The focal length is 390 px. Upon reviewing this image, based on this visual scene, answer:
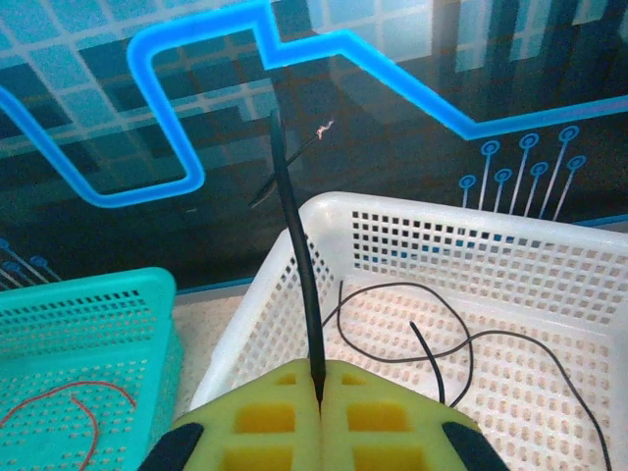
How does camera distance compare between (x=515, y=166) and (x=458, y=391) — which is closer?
(x=458, y=391)

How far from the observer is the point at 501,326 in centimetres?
37.7

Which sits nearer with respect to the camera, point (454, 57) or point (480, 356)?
point (454, 57)

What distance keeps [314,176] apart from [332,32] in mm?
137

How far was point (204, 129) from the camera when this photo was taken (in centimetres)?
33.8

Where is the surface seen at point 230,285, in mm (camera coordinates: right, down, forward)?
(-110, 59, 494)

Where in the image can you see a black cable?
(296,255)

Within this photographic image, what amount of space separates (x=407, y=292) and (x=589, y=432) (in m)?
0.191

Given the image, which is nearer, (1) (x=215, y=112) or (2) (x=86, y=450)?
(1) (x=215, y=112)

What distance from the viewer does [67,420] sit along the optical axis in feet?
1.330

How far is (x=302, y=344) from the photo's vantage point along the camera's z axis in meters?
0.392

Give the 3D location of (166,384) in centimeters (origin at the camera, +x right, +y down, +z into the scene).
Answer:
(-14.2, 13.8, 36.4)

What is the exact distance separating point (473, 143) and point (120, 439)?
0.454 meters

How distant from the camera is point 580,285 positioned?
1.107ft

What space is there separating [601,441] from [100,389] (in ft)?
1.570

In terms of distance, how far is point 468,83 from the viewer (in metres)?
0.321

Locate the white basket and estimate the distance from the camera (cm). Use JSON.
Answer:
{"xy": [510, 259], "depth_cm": 35.4}

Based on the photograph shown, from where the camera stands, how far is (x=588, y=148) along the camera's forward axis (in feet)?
1.243

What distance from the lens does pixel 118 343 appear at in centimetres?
43.9
